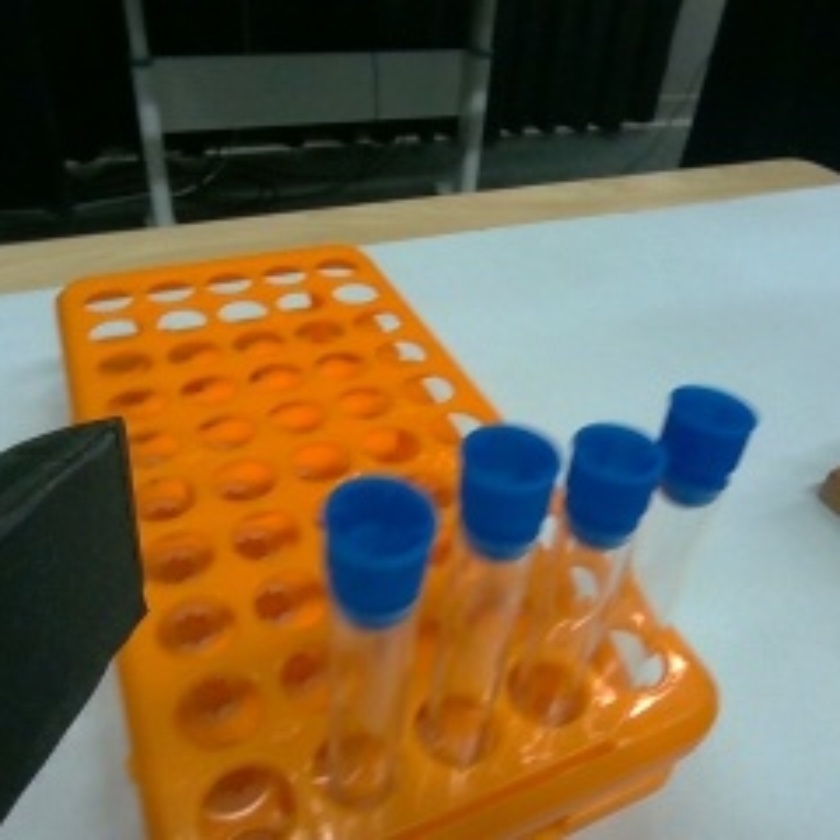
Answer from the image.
Q1. Give me the width of the blue cap seen at (x=379, y=509), please.
A1. 0.5 inches

Q2. For this image, determine the depth of the blue cap seen at (x=379, y=509).
A2. 4.3 inches

Q3. I'm curious how long the blue cap seen at (x=379, y=509) is.
A3. 0.9 inches

Q4. Please compute the straight-line distance between the orange rack seen at (x=274, y=376) and the blue cap seen at (x=379, y=509).
A4. 6.2 inches

